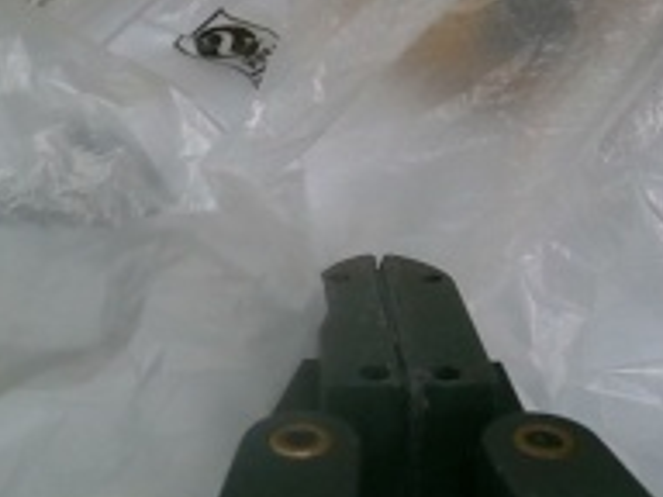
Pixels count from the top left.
**Question:** camera distance: the surface at 253,471 less than the surface at 416,274? Return a boolean.
**Answer:** True

**Question:** How far into the scene is the surface at 585,488, counting from the camera in millimetres?
**Answer:** It's about 63 millimeters away.

**Question:** the depth at the surface at 447,467 in millimetres?
**Answer:** The depth is 76 millimeters.

**Question:** How far away from the viewer does the surface at 547,474 sit in millimetres?
**Answer:** I'd estimate 65 millimeters.

**Question:** How distant is the surface at 585,488 from the surface at 253,471 in millimetres?
**Answer:** It comes to 28 millimeters.

**Question:** Quick one: depth of the surface at 543,453 in millimetres?
**Answer:** Around 68 millimeters.

**Question:** Quick check: how far is the surface at 547,474 from the surface at 543,453 in millimetres?
**Answer:** Somewhere around 4 millimeters.

